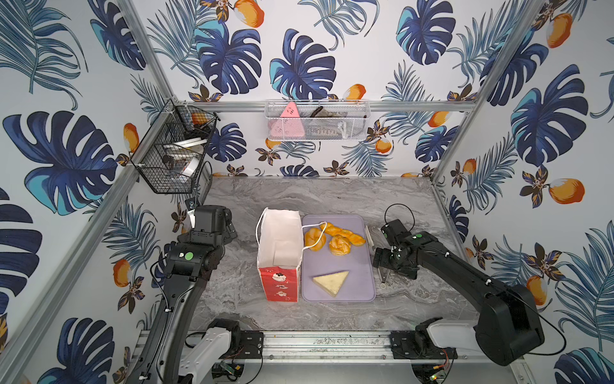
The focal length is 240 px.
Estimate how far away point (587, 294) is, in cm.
56.7
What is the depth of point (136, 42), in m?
0.764
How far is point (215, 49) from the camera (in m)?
0.805
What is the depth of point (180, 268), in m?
0.448
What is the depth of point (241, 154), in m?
1.161
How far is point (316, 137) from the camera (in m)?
0.929
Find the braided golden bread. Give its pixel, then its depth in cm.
(339, 245), 94.4 cm
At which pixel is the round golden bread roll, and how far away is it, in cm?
(315, 240), 97.3 cm
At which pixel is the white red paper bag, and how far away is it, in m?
(279, 236), 0.915 m
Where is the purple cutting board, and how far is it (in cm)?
(359, 285), 88.1 cm
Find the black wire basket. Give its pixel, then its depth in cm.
(170, 156), 82.8 cm
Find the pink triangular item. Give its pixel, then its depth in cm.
(289, 125), 88.5 cm
